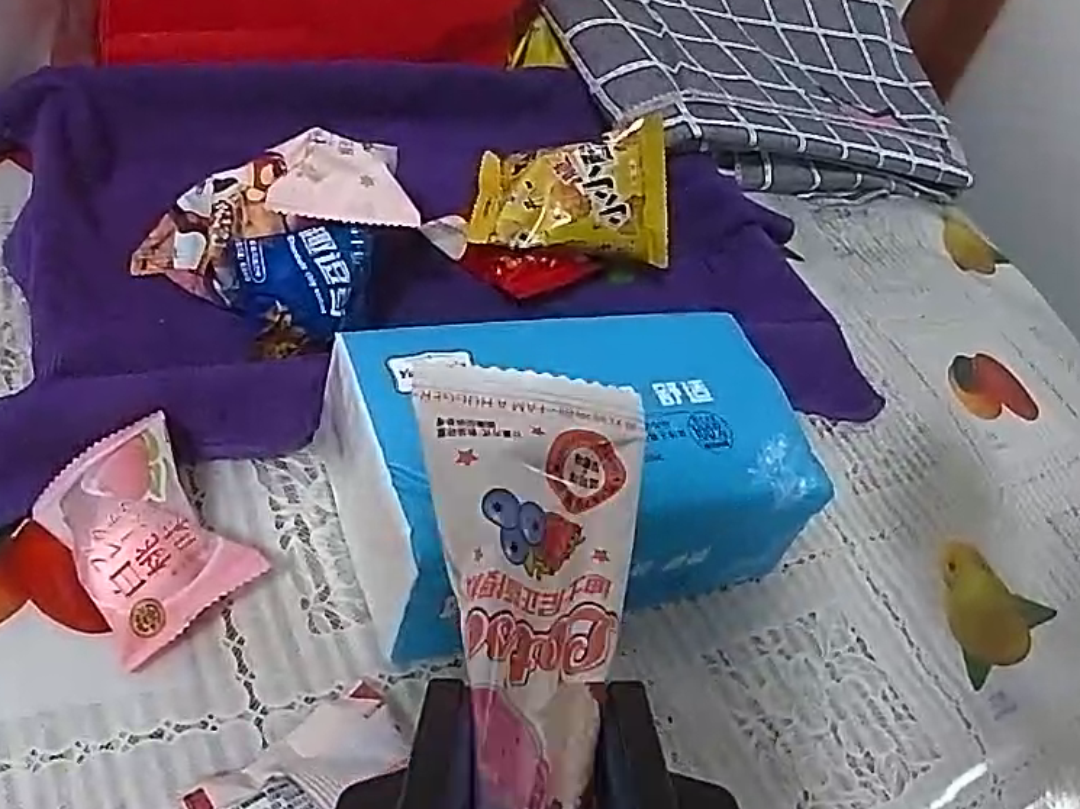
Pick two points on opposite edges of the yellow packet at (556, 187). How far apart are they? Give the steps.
Actual span ≈ 8.2 cm
Edge pixels: (477, 185), (669, 192)
Apparent span = √((669 − 477)² + (192 − 185)²) = 192 px
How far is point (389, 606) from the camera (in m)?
0.255
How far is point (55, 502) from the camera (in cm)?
24.9
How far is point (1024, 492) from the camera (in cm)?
41.7
